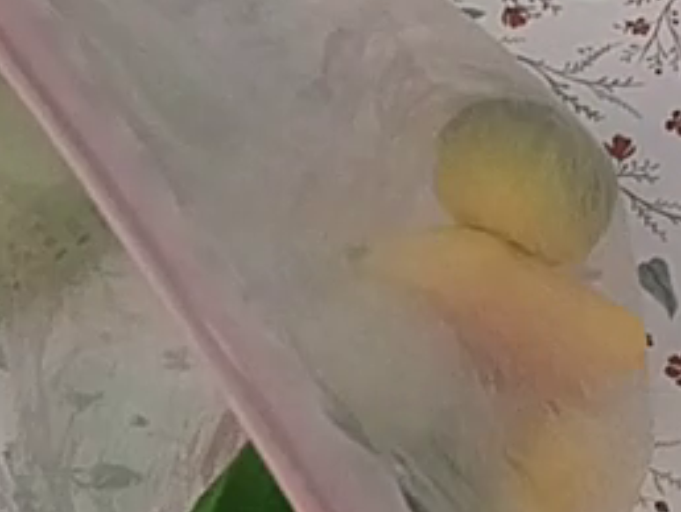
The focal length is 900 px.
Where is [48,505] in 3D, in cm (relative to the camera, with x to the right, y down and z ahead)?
(-14.3, 12.2, 41.4)

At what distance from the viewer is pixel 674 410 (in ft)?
1.312

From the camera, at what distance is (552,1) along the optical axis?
1.682 ft

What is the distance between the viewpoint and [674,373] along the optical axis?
16.06 inches

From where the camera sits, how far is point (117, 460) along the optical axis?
1.368 ft

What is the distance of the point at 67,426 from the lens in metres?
0.428

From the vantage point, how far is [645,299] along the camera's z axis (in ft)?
1.394

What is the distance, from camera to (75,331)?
17.40 inches

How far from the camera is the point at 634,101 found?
1.561 ft

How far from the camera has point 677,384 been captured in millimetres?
406
